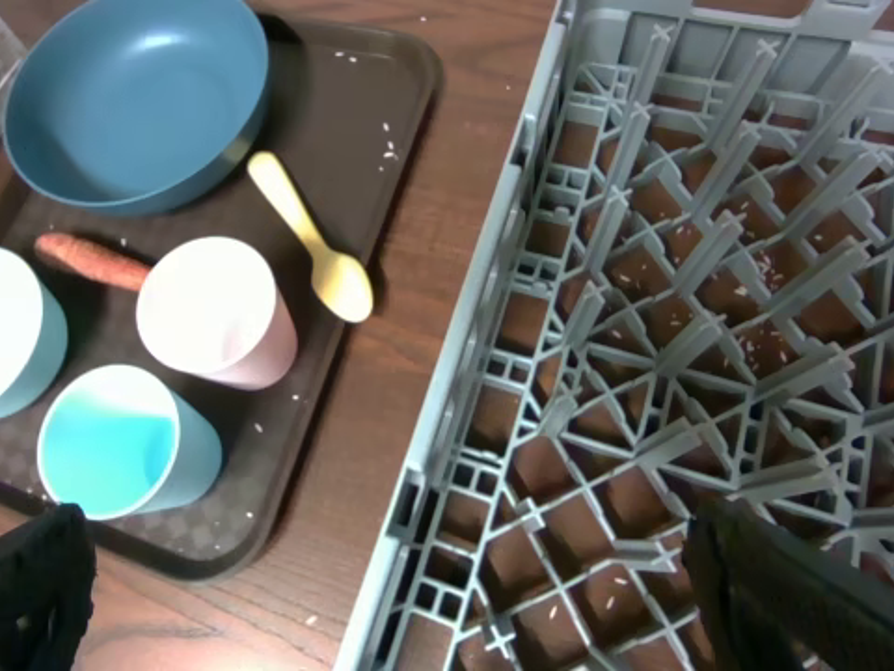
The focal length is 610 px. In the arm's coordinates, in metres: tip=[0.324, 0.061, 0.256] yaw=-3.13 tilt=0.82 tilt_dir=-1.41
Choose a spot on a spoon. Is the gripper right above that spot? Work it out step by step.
Spoon: at (339, 280)
Spot straight below the gripper: (452, 568)
Offset right in the picture ≈ -0.063 m
Offset up in the picture ≈ 0.170 m
Picture right, in the arm's axes = (cos(yaw), sin(yaw)) = (cos(-3.13), sin(-3.13)) = (-1.000, -0.012)
Picture up, in the arm's axes = (-sin(yaw), cos(yaw)) = (0.012, -1.000)
Move = offset right × picture right + offset up × picture up = -0.063 × (-1.000, -0.012) + 0.170 × (0.012, -1.000) = (0.065, -0.169) m
Target = tip + move = (0.324, 0.061) + (0.065, -0.169) = (0.389, -0.108) m
Length of the move = √(0.065² + (-0.169)²) = 0.181 m
Lined up (within 0.02 m)? 0.181 ≥ 0.02, so no
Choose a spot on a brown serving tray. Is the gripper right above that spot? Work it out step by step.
Brown serving tray: at (339, 95)
Spot straight below the gripper: (452, 568)
Offset right in the picture ≈ -0.071 m
Offset up in the picture ≈ 0.334 m
Picture right, in the arm's axes = (cos(yaw), sin(yaw)) = (cos(-3.13), sin(-3.13)) = (-1.000, -0.012)
Picture up, in the arm's axes = (-sin(yaw), cos(yaw)) = (0.012, -1.000)
Move = offset right × picture right + offset up × picture up = -0.071 × (-1.000, -0.012) + 0.334 × (0.012, -1.000) = (0.075, -0.333) m
Target = tip + move = (0.324, 0.061) + (0.075, -0.333) = (0.399, -0.272) m
Length of the move = √(0.075² + (-0.333)²) = 0.341 m
Lined up (within 0.02 m)? 0.341 ≥ 0.02, so no
